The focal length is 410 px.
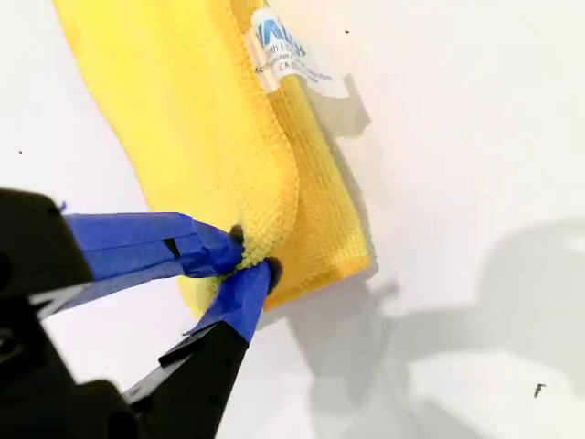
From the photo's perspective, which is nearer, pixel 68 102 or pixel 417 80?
pixel 417 80

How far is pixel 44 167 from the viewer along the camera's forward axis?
1.015ft

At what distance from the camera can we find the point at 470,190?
15.5cm

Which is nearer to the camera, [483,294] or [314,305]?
[483,294]

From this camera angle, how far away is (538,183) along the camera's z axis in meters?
0.14

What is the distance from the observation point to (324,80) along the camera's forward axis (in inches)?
6.88

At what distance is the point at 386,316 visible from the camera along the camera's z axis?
187mm

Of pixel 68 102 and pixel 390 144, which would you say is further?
pixel 68 102

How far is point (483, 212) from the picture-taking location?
0.15 m

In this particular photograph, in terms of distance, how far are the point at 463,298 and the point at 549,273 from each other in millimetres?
32

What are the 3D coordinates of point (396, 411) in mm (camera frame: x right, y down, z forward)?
(46, 89, 192)

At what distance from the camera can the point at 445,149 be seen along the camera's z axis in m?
0.16

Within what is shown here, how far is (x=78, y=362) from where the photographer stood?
0.33m

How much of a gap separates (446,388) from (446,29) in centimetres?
14.2

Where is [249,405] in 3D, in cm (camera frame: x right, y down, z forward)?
(-2.8, 11.3, 25.2)

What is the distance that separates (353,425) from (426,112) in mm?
153

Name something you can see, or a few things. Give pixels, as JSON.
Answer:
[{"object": "towel", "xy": [184, 128]}, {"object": "white tag", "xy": [279, 47]}]

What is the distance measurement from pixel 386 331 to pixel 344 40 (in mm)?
127
